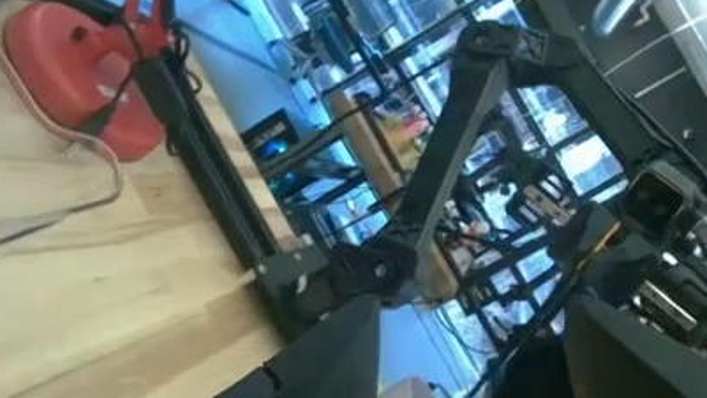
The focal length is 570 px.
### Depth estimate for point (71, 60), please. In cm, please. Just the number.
49.7

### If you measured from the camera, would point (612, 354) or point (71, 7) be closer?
point (612, 354)

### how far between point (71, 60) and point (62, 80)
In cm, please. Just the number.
2.6

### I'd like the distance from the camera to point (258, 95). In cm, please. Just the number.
397.3

